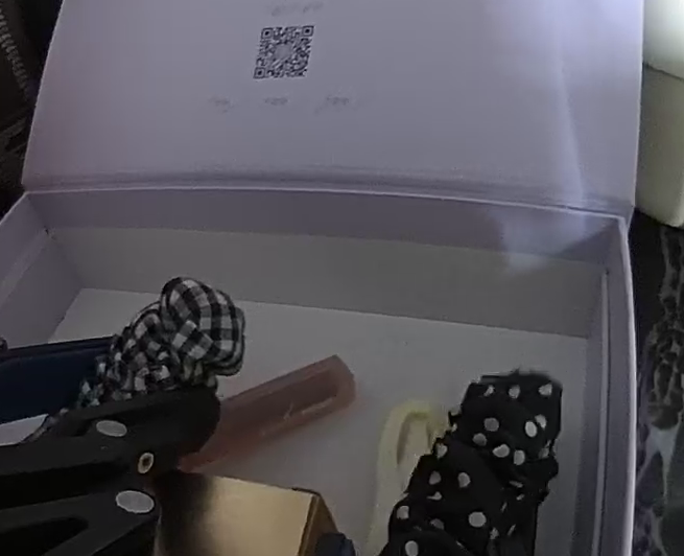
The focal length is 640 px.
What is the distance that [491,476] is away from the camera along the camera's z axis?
113mm

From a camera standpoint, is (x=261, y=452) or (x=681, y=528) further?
(x=261, y=452)

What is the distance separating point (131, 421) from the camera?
139 mm

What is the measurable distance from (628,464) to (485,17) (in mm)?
137

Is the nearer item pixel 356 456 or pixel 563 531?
pixel 563 531

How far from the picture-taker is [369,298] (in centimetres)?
22.5

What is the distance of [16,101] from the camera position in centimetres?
25.5

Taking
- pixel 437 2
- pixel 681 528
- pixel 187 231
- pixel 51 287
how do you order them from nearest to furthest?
pixel 681 528
pixel 437 2
pixel 187 231
pixel 51 287

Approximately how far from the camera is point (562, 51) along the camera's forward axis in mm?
177

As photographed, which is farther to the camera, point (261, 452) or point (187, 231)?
point (187, 231)

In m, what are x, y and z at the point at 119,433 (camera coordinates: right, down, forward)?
(-0.048, 0.031, 0.128)

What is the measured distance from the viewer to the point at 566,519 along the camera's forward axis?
0.537ft

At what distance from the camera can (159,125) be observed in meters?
0.218

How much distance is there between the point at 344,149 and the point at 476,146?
40mm

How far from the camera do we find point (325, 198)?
200 millimetres

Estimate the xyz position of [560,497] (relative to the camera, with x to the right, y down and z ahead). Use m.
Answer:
(0.062, 0.062, 0.169)

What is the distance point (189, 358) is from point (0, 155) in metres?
0.175

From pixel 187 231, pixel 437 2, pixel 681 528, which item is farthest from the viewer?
pixel 187 231

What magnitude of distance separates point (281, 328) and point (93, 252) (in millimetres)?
88

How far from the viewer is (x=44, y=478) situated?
10.3 centimetres

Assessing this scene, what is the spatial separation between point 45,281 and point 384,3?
0.170 m

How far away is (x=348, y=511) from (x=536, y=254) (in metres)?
0.095

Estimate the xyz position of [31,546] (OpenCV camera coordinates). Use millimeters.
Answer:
(-51, 40, 88)
